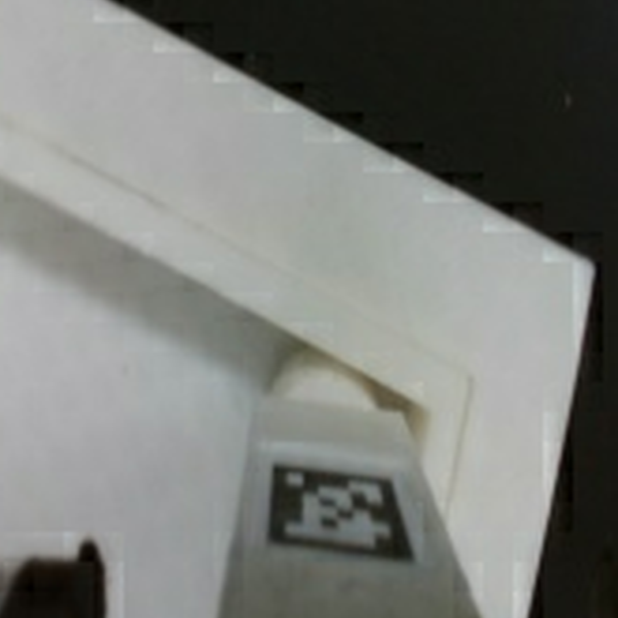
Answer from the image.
Operator: Of the two, the leg @ <346, 518> and point <69, 95>, which is closest to the camera?
Robot: Looks like the leg @ <346, 518>.
Operator: Depth estimate for point <350, 316>, please. Use m.
Robot: Roughly 0.125 metres from the viewpoint.
Operator: For this image, determine the depth of point <552, 252>. Use m.
Robot: Close to 0.123 metres.
Operator: Can you estimate how far the leg @ <346, 518> is from point <69, 95>, in m?
Robot: roughly 0.079 metres
Operator: Tell me how far into the scene point <503, 294> sits, measured from the camera. Use m.
Robot: It's about 0.123 metres away.
Operator: How far from point <350, 316> is point <503, 294>, in m?
Robot: Close to 0.032 metres.
Operator: What's the distance to point <99, 46> from the camera position, in m?
Robot: 0.122 metres.
